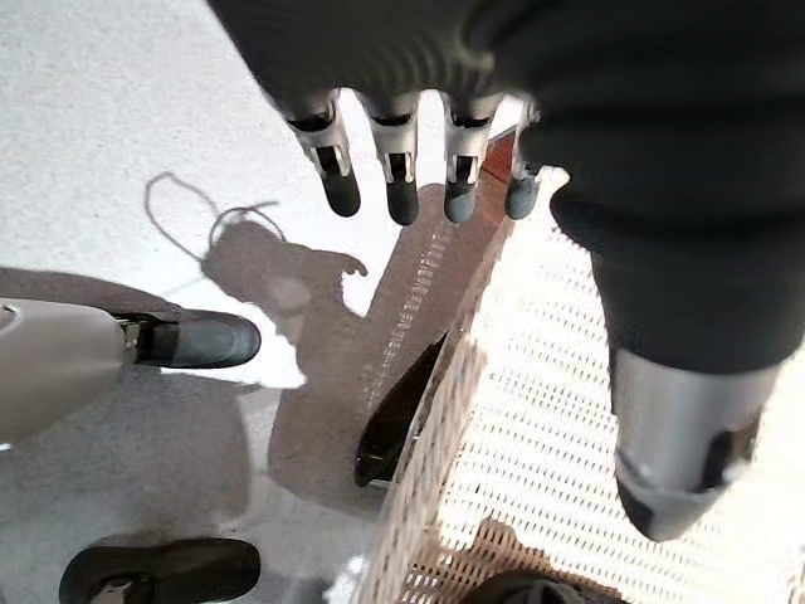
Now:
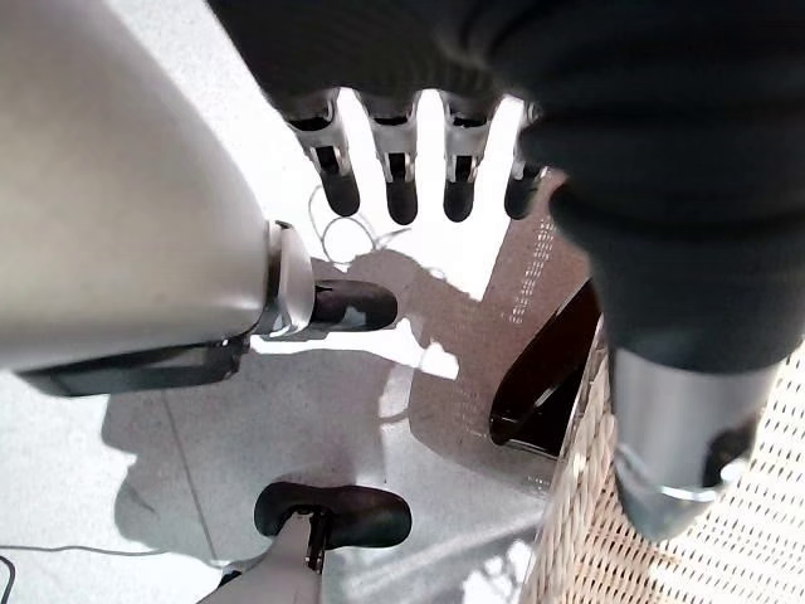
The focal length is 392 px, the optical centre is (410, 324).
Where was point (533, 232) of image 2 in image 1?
[410, 268]
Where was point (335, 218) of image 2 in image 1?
[189, 234]
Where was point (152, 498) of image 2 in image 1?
out of view
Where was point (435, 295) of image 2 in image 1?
[305, 326]
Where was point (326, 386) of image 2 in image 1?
[166, 426]
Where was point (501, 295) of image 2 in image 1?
[375, 329]
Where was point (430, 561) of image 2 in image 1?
out of view
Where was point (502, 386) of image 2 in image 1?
[369, 423]
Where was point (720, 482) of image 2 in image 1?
on the gripper
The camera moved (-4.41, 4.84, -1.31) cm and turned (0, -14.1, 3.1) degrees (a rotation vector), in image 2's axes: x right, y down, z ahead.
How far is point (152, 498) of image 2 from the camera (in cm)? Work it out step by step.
Same point in image 1: out of view, so can't triangulate
Estimated depth ≈ 52.9 cm
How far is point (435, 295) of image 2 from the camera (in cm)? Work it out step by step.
Same point in image 1: (305, 326)
Lens distortion: small
Corrected for the turn = (305, 326) rotated by (0, 14.1, -3.1) degrees = (404, 329)
Shift in y = 329 − 295 = 34 px
Pixels from centre = 329 − 324 = 5 px
Depth = (focal length × move down − pixels from centre × move ahead) ÷ shift = (392 × 4.84 − 5 × (-1.31)) ÷ 34 = (1897.28 − (-6.55)) ÷ 34 = 1903.83 ÷ 34 = 56.0 cm
